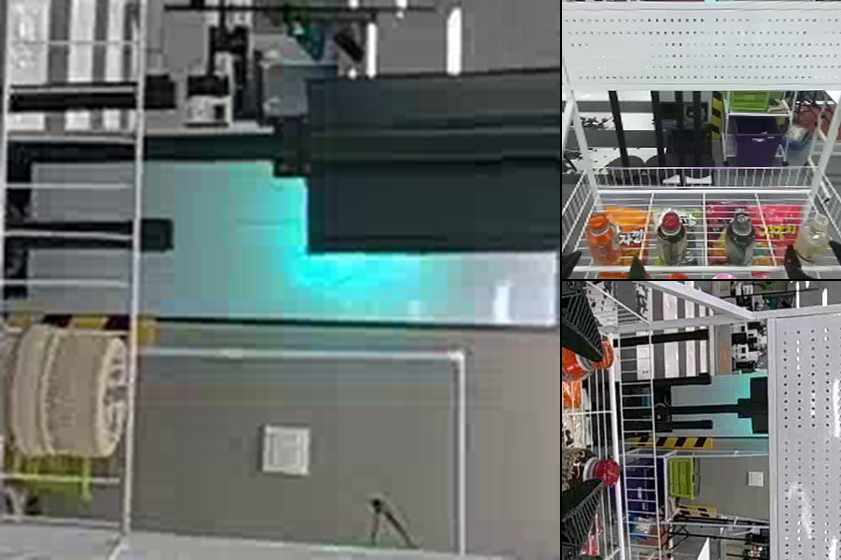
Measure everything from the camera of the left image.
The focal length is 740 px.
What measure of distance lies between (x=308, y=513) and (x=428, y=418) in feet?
1.32

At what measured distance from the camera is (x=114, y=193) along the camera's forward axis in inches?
84.65

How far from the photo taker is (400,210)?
140.2 cm

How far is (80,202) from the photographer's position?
2142 millimetres

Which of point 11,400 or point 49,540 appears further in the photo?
point 49,540

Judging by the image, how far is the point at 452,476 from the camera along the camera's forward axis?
202.2 centimetres

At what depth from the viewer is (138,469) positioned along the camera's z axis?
1985 millimetres

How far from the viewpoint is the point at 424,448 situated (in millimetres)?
2023

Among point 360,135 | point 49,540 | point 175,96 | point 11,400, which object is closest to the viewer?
point 11,400

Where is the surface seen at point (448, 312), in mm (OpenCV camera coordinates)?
(437, 90, 2091)

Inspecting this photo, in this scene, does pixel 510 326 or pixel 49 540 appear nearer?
pixel 49 540

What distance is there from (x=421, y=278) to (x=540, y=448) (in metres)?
0.55

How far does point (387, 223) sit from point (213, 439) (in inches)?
34.54

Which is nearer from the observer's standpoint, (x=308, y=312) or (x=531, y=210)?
(x=531, y=210)

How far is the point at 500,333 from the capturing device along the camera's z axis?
2.11 metres

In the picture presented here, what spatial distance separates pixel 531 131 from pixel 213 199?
962 millimetres

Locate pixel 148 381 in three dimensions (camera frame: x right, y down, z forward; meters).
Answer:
(-0.367, 0.279, 2.021)

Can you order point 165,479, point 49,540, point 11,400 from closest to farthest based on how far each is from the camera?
point 11,400 → point 49,540 → point 165,479

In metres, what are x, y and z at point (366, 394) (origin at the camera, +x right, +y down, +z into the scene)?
(0.221, 0.306, 2.030)

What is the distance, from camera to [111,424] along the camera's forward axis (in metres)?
0.17

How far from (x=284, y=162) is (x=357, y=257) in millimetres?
792

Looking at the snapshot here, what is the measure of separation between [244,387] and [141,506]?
0.43m

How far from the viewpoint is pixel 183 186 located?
83.78 inches
